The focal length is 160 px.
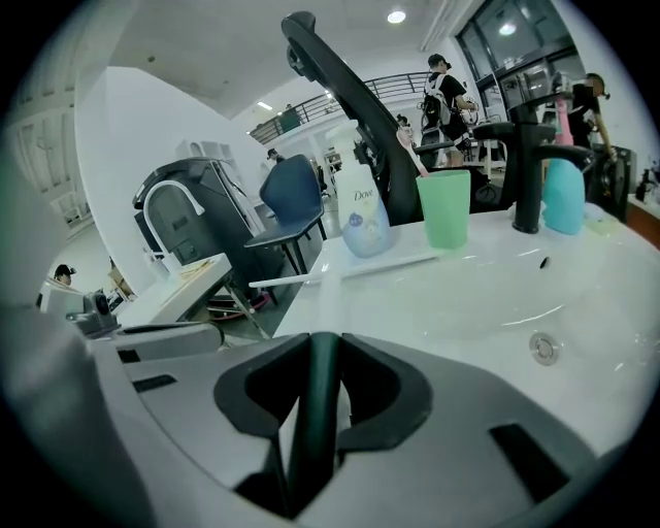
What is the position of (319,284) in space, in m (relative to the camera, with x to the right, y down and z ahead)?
(-0.012, 0.030, 0.199)

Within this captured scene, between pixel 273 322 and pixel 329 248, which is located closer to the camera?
pixel 329 248

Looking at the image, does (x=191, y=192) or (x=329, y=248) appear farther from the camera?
(x=191, y=192)

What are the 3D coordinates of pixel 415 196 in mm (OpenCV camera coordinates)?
(186, -139, 297)

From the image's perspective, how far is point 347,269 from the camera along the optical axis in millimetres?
201

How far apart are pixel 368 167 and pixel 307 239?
1706mm

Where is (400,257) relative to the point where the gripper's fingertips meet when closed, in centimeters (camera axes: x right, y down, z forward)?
(10.1, -5.8, 8.5)

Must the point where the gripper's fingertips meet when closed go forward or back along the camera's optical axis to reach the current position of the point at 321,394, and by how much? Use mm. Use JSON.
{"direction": "back", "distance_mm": 29}

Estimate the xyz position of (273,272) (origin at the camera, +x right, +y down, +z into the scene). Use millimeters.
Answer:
(-423, 90, 1165)

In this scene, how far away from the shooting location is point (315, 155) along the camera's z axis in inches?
174.51

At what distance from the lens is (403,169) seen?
283mm

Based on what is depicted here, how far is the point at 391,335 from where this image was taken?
0.12 metres

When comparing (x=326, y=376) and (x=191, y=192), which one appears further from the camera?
(x=191, y=192)

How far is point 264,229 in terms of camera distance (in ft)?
3.94

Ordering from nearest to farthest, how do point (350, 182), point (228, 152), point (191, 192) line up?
point (350, 182) → point (191, 192) → point (228, 152)

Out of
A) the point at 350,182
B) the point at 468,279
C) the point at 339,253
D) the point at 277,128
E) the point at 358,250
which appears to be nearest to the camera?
the point at 468,279

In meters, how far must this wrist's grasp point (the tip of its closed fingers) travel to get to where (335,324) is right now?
0.01

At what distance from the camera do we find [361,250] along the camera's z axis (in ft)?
0.68

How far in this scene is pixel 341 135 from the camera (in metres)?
0.15

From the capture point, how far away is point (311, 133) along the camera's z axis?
4.09 meters

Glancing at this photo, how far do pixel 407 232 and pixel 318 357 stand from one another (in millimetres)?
225

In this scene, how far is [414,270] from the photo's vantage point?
0.17 meters

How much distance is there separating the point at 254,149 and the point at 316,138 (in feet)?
7.28

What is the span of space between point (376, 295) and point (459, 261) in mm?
108

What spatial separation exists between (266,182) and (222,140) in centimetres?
235.7

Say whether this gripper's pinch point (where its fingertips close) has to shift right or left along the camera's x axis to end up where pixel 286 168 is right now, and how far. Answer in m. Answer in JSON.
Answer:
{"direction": "left", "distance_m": 0.262}

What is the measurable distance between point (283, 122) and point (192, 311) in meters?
6.07
